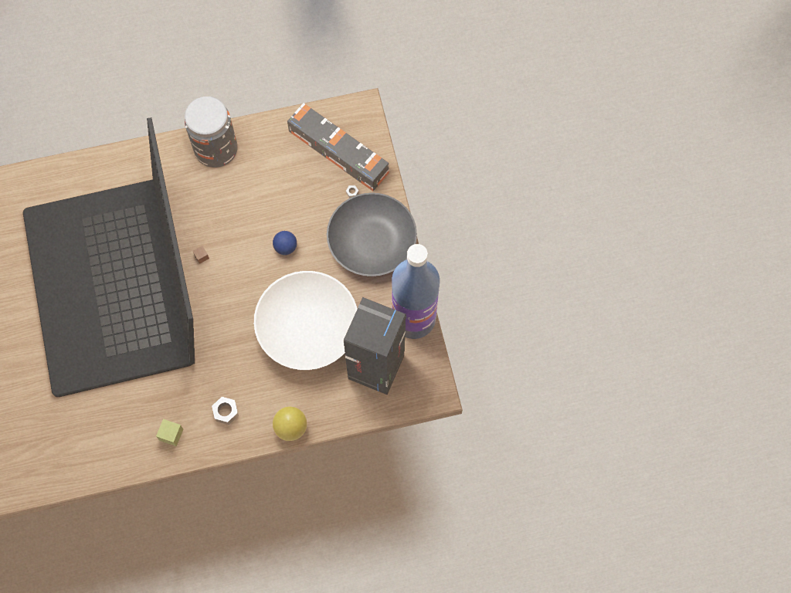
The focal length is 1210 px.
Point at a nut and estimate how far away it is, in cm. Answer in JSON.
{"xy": [219, 405], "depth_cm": 201.5}
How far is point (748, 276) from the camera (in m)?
2.828
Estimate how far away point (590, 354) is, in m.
2.763
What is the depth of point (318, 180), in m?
2.171
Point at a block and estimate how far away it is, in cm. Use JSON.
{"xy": [201, 254], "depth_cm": 210.1}
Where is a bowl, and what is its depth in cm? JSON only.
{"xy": [371, 234], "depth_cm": 213.2}
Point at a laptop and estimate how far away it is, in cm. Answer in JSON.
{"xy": [110, 285], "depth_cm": 208.8}
